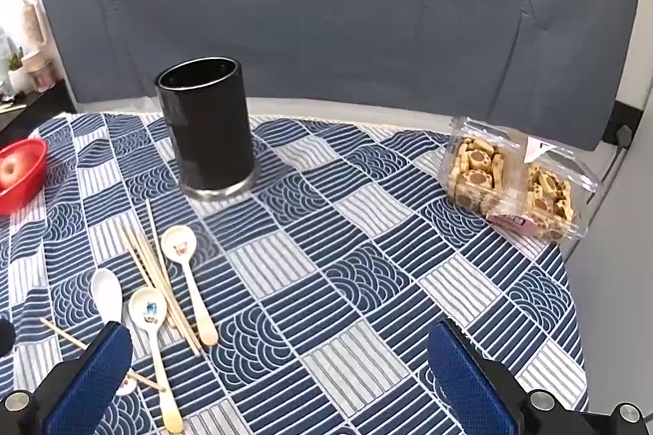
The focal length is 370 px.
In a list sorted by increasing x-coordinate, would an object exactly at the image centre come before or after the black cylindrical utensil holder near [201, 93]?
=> after
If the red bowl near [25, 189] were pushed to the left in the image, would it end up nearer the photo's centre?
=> no
